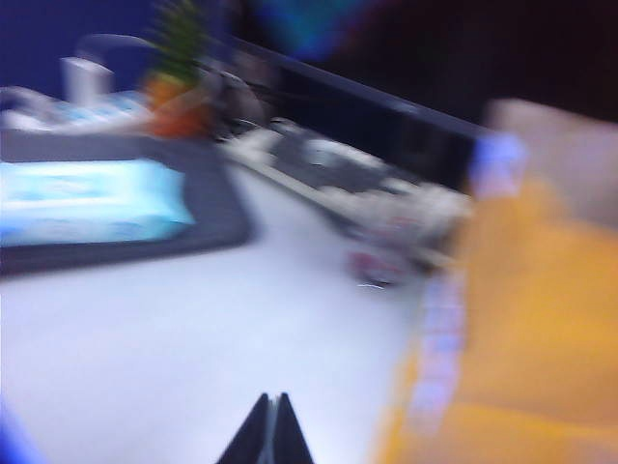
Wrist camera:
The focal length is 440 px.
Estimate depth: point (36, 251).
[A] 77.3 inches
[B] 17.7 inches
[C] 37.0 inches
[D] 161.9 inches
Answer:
B
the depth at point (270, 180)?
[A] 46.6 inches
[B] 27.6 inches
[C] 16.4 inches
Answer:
B
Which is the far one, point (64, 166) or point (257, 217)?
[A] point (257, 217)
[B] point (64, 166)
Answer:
A
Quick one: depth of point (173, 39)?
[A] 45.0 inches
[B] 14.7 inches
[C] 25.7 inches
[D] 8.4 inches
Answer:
C
